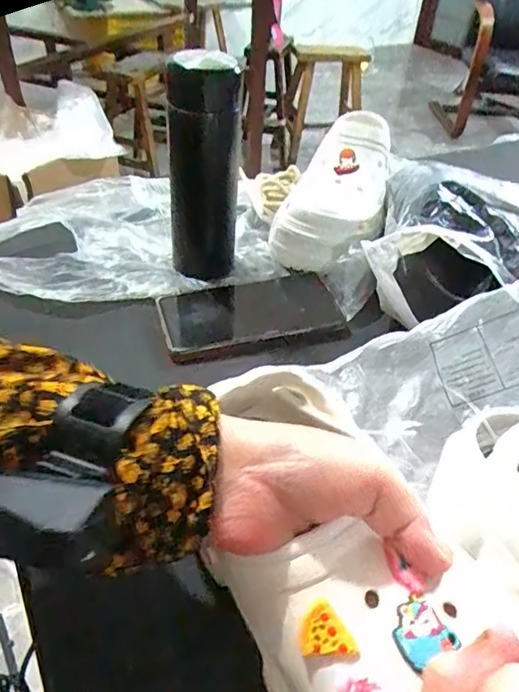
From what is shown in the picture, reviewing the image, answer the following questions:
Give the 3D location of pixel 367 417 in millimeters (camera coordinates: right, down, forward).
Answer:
(81, 54, 406)

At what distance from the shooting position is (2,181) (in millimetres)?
1709

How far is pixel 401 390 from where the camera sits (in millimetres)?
419

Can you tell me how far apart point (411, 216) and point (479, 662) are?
39.0cm

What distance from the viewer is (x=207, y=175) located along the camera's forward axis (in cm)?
47.9

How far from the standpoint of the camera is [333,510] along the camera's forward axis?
23.1 cm

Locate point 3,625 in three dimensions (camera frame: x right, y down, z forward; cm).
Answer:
(-49.6, 54.1, 105.1)

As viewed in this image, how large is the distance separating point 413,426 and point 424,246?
160 millimetres

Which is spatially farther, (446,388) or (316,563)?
(446,388)

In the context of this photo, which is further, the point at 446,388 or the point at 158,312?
the point at 158,312

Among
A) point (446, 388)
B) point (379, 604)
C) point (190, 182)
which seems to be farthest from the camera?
point (190, 182)

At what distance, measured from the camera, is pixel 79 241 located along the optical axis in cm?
54.4

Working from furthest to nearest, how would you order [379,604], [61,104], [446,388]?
[61,104] > [446,388] > [379,604]

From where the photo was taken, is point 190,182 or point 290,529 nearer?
point 290,529

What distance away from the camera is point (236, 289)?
519 mm

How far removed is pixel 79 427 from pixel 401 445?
247 mm

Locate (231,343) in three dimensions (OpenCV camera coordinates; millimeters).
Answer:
(-24, -2, 475)

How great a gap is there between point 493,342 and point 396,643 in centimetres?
26.2

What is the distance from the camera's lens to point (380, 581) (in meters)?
0.233

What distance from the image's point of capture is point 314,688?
0.221 metres

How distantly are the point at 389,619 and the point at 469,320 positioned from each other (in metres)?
0.259

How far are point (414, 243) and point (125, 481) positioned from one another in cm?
33.7

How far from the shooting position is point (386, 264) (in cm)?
48.4
